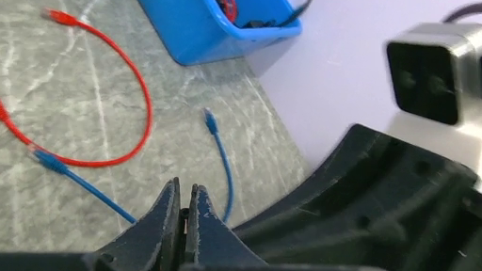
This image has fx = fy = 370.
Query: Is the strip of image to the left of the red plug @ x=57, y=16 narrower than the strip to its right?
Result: yes
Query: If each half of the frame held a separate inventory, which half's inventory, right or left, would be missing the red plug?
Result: right
